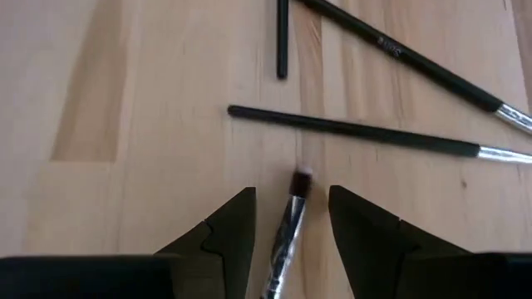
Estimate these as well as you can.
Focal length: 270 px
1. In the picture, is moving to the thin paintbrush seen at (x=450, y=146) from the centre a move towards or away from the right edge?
towards
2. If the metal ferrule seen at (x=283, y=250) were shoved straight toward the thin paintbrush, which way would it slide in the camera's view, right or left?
right
